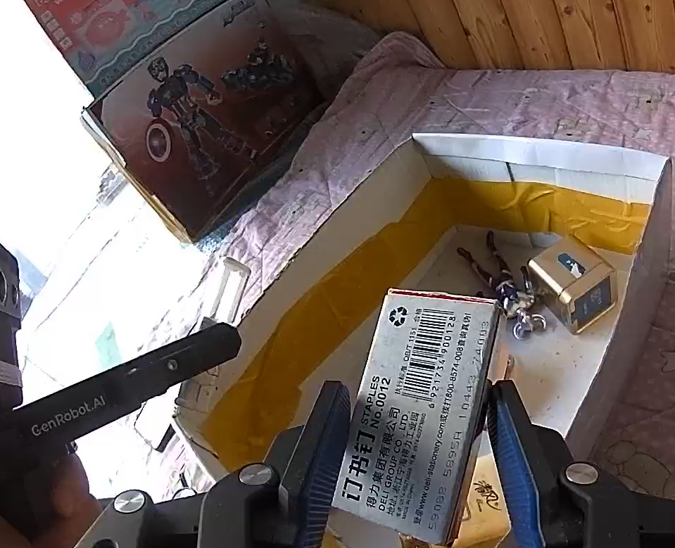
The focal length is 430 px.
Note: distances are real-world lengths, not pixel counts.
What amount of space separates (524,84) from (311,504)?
66.7cm

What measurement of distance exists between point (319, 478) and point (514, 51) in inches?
28.50

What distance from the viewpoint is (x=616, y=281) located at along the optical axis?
0.265 metres

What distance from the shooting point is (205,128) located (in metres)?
0.770

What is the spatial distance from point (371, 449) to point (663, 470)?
21.6cm

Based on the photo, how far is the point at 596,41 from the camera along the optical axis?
0.484 m

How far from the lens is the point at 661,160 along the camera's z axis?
0.204m

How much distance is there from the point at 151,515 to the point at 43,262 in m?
5.209

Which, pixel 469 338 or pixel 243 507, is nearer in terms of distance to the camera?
pixel 243 507

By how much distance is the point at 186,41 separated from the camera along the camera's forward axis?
699 millimetres

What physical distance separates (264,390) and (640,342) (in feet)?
0.905

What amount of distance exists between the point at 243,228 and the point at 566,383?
1.720ft

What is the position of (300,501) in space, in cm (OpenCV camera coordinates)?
(-0.9, 4.4, 7.6)

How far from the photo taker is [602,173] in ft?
0.803

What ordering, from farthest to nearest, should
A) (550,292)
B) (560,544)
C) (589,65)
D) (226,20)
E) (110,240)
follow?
1. (110,240)
2. (226,20)
3. (589,65)
4. (550,292)
5. (560,544)

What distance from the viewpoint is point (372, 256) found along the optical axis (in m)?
0.369

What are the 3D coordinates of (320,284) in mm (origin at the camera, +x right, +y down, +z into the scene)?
(-13, 8, 340)

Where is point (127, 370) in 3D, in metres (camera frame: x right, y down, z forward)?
(-0.083, 0.036, 0.151)

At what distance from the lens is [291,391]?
1.119 ft

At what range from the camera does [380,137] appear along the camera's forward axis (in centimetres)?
66.9

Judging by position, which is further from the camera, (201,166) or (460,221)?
(201,166)

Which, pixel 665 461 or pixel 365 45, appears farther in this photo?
pixel 365 45

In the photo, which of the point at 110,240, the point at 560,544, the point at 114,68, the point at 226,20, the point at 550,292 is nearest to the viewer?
the point at 560,544
